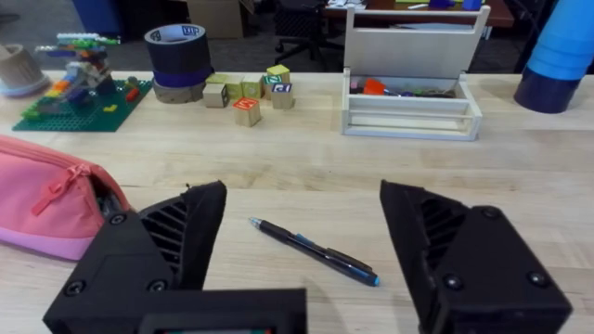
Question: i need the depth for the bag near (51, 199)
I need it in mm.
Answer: 311mm

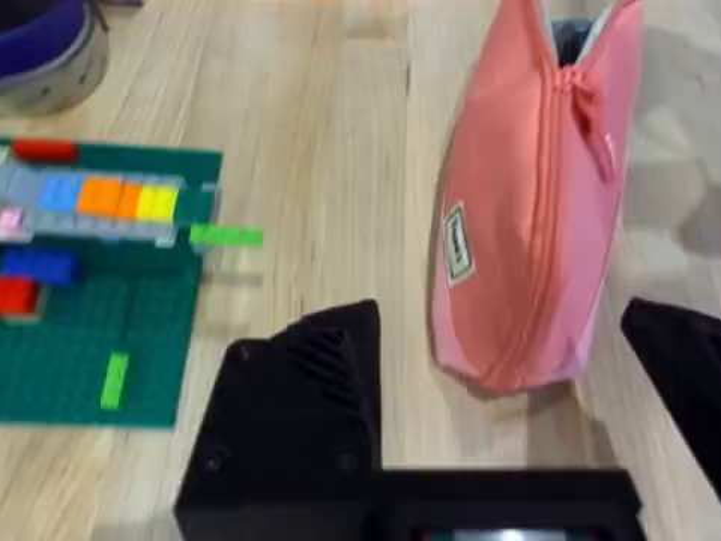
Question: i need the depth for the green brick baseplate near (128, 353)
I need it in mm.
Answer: 273mm

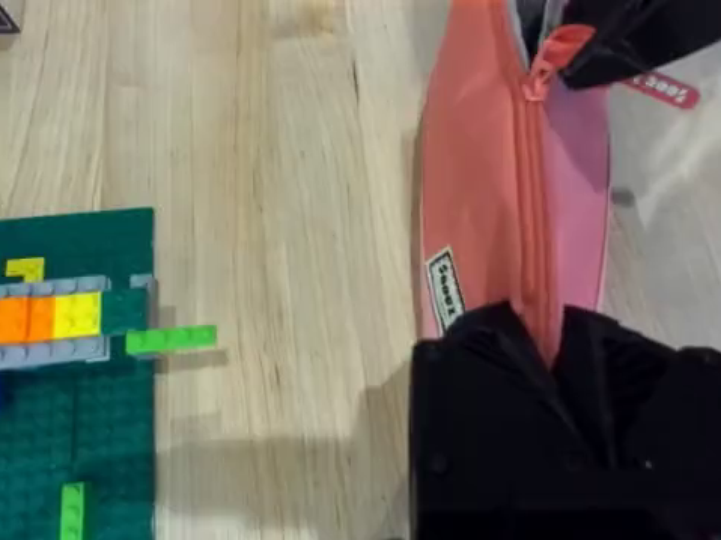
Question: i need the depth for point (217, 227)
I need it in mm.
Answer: 285mm

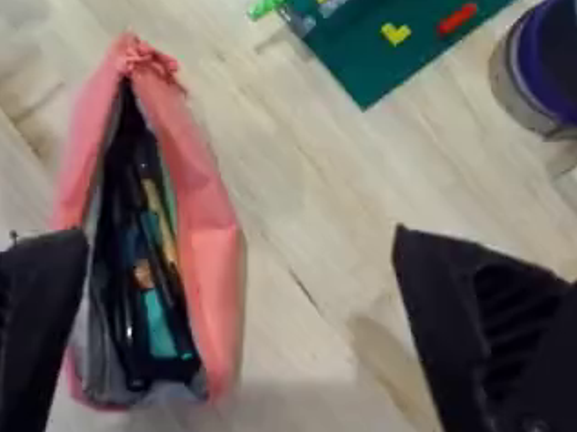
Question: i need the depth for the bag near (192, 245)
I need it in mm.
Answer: 359mm

